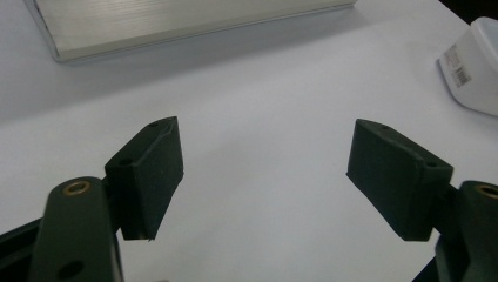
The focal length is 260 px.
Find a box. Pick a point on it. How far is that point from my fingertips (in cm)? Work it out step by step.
Where the fingertips would meet: at (260, 130), depth ≈ 10.8 cm
Box: at (472, 65), depth ≈ 31.6 cm
Ahead = object depth − fingertip depth = 31.6 − 10.8 = 20.8 cm
Right of the fingertips ≈ 27.4 cm
Down from the fingertips ≈ -9.0 cm
Total distance = √(ahead² + right² + down²) = √(20.8² + 27.4² + (-9.0)²) = 35.6 cm
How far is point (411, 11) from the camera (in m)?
0.432
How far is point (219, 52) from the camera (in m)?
0.269
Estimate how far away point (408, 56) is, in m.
0.360
